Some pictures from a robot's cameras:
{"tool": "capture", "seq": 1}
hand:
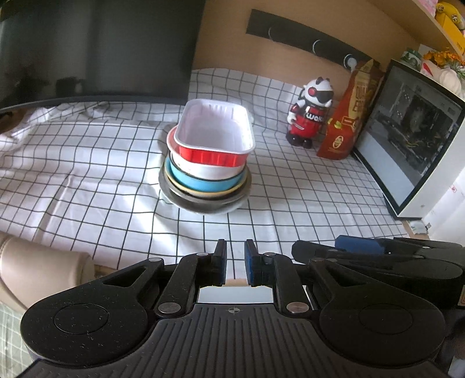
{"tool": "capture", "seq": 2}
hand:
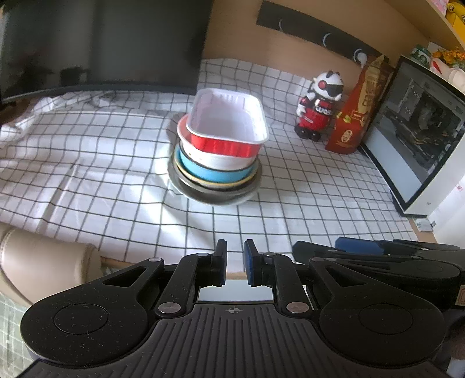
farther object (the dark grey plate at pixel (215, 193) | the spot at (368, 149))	The spot at (368, 149).
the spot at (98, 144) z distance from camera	413 millimeters.
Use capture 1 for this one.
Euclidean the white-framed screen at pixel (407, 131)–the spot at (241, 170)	568 millimeters.
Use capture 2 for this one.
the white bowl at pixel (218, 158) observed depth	317 millimeters.
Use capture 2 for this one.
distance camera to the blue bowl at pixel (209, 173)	338 millimeters.
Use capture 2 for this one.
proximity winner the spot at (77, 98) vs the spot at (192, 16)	The spot at (192, 16).
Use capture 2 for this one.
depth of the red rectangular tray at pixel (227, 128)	363 millimeters.
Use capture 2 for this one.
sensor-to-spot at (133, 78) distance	466 millimeters.
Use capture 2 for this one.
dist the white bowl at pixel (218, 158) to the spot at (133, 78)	375 millimeters.
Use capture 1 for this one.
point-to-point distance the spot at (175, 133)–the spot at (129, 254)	210 millimeters.
